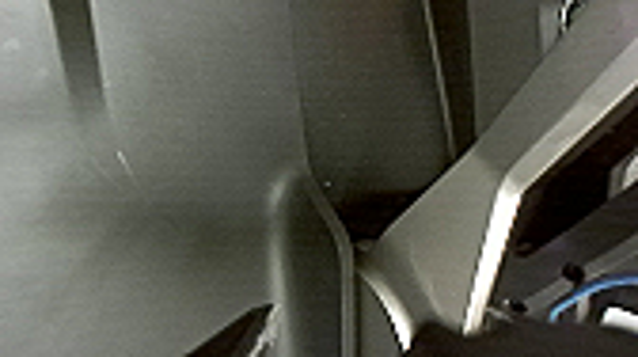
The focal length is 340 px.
Can you tell how far pixel (476,51) is from the camera?
A. 3 inches B. 13 inches C. 6 inches
B
Estimate, in the real 3D scene, the distance from pixel (96,184) to pixel (290,282).
A. 5 inches B. 10 inches
A
How far from the camera would you say pixel (77,24) is?
A. 49 inches B. 14 inches C. 7 inches D. 26 inches
C
From where this photo was taken, how far away is pixel (96,184)?
A. 13 inches B. 7 inches
B
10 inches — is pixel (191,229) closer than that to the camera?
A. Yes B. No
A
Can you tell me whether pixel (206,233) or pixel (89,169) is closer to the camera?
A. pixel (206,233) B. pixel (89,169)
B
How far away from the viewer does pixel (290,282) sit?
A. 9 inches B. 6 inches
A
